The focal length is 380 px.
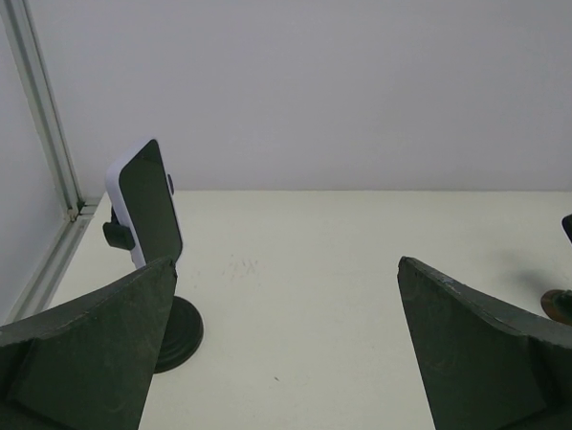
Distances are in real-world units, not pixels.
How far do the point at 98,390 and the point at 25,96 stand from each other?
669 millimetres

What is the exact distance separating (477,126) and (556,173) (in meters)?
0.27

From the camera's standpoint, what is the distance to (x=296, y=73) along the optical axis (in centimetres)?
66.4

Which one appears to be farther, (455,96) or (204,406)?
(455,96)

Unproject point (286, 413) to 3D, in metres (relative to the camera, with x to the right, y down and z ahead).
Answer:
(0.001, 0.215, 0.401)

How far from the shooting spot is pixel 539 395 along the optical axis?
0.06 metres

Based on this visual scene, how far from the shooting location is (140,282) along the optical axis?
0.12 meters

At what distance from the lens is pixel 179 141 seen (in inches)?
28.06

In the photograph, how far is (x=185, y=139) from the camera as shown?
713 millimetres

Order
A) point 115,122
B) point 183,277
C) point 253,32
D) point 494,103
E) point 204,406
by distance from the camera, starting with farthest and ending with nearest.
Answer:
point 494,103, point 115,122, point 253,32, point 183,277, point 204,406

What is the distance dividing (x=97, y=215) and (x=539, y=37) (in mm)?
869

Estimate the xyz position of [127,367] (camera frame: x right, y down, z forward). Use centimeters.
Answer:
(-4.5, 4.4, 10.6)

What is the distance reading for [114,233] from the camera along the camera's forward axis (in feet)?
1.07

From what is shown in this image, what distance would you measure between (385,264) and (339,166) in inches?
9.97

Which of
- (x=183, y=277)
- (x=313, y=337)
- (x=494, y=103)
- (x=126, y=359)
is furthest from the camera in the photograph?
(x=494, y=103)

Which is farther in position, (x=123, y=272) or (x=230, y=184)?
(x=230, y=184)

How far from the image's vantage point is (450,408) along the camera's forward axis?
0.329ft

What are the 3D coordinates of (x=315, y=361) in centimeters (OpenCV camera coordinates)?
(3.6, 18.0, 45.7)

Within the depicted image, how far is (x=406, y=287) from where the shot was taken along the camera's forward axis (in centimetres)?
13.8

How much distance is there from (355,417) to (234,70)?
1.823 feet

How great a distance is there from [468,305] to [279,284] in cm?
48.1

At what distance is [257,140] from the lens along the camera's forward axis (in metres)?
0.73

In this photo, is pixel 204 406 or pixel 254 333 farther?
pixel 254 333
